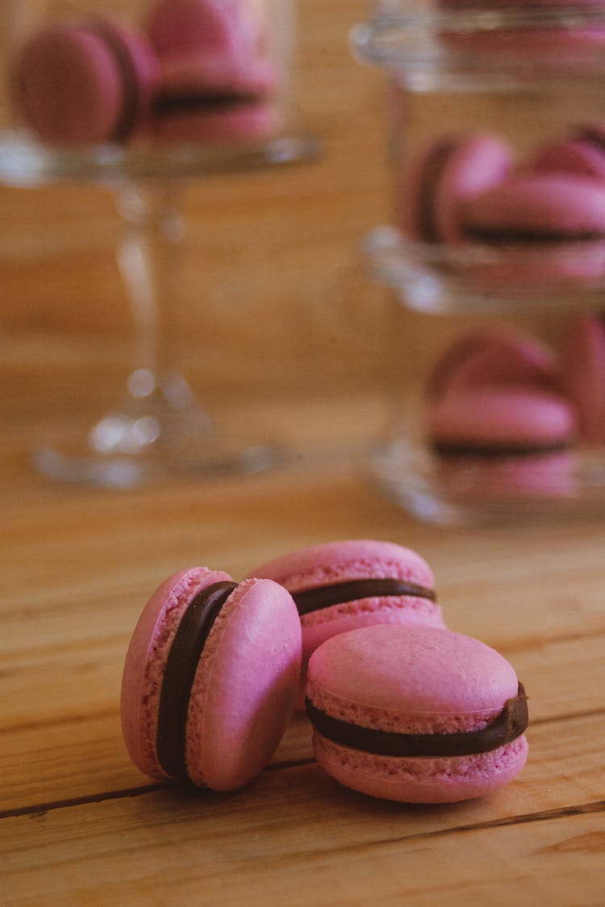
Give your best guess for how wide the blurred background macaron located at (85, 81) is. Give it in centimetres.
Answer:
Maybe 4.5cm.
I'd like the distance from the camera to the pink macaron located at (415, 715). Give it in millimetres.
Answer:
I'd estimate 386mm.
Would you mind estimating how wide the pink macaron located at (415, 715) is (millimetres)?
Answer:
45mm
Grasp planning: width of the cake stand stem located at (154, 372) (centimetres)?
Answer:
It's about 8.4cm across.
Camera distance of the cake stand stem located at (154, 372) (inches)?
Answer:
About 27.8in from the camera.
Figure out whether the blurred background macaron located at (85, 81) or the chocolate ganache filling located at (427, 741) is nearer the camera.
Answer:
Going with the chocolate ganache filling.
